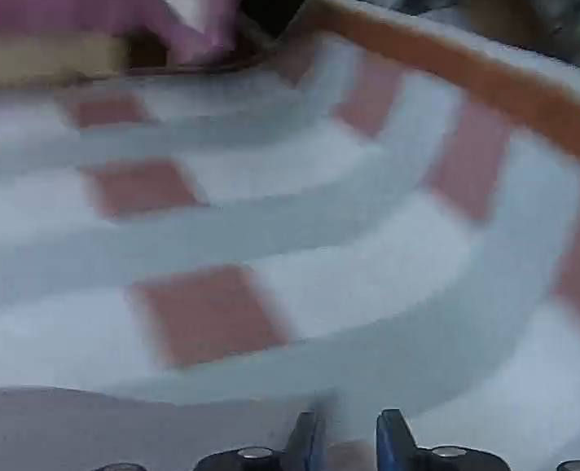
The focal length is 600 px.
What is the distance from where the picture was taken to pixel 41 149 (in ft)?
1.428

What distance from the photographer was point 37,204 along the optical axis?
0.376 meters

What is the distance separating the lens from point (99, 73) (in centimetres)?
54.4

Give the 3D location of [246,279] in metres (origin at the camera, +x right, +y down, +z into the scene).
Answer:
(-0.025, 0.025, 0.339)

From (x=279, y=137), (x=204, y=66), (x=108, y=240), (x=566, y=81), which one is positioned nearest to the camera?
(x=566, y=81)

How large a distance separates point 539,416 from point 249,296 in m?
0.165

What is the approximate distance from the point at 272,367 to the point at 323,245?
4.40 inches

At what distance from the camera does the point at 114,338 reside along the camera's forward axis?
0.288m

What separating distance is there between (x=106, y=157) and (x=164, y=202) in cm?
7.7

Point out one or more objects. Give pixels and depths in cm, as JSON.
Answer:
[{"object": "checked blanket", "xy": [273, 231], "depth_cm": 38.3}]

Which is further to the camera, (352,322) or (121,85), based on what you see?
(121,85)

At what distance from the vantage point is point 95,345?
28.2 centimetres

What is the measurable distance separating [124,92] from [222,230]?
23.6 cm

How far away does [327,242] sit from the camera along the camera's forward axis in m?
0.381

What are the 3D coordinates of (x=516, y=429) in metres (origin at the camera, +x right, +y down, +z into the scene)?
(0.108, 0.093, 0.265)

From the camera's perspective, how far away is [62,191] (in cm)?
39.2

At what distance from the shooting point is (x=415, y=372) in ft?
0.966
